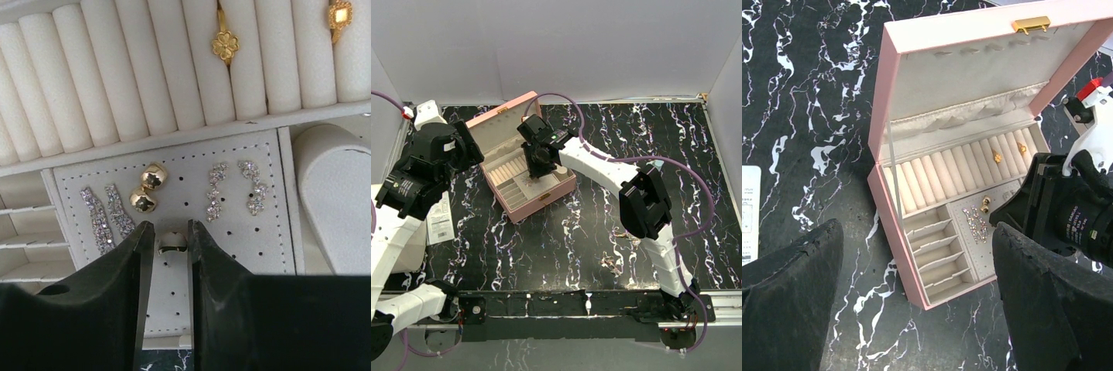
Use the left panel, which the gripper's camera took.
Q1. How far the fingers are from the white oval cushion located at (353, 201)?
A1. 3.0 inches

